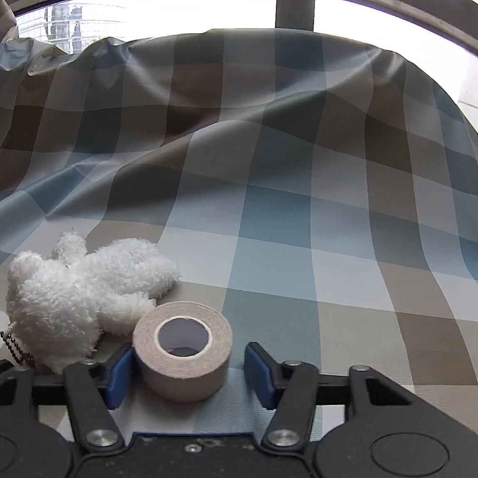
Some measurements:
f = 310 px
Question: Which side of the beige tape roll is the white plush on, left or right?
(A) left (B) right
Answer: (A) left

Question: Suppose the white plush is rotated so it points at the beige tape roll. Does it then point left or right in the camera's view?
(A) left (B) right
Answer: (B) right

